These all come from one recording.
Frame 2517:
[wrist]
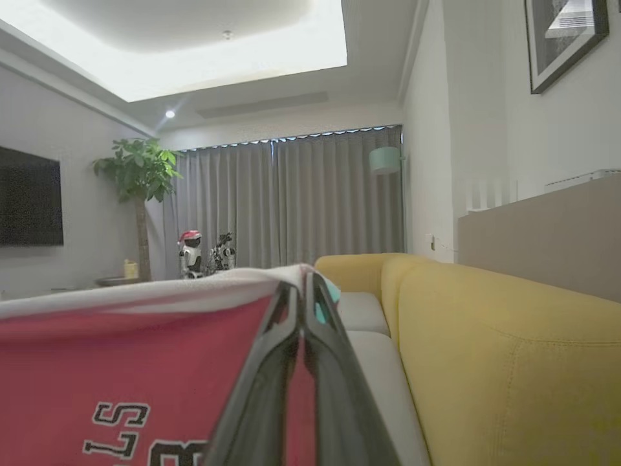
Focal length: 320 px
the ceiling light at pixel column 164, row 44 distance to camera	2.69 m
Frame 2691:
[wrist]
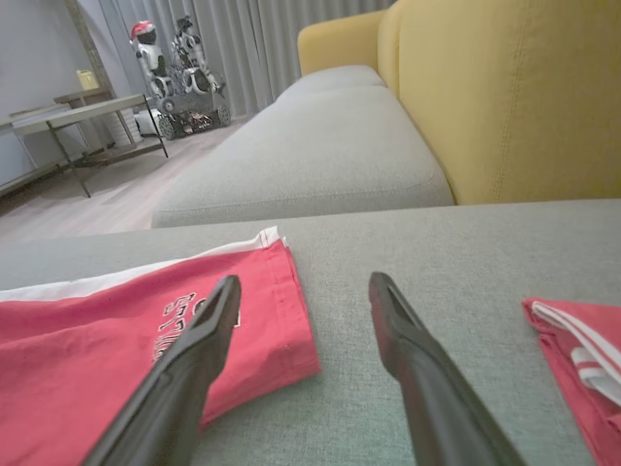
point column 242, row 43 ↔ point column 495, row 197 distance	3.56 m
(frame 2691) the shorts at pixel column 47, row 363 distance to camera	0.18 m
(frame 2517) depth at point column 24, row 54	2.40 m
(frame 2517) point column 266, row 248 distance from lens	3.85 m
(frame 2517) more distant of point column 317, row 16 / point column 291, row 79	point column 291, row 79
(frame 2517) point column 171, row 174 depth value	3.46 m
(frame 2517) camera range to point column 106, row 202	3.11 m
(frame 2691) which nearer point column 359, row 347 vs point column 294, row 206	point column 359, row 347
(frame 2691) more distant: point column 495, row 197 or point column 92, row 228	point column 92, row 228
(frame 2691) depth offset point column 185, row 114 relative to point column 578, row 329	2.97 m
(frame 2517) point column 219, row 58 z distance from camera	2.91 m
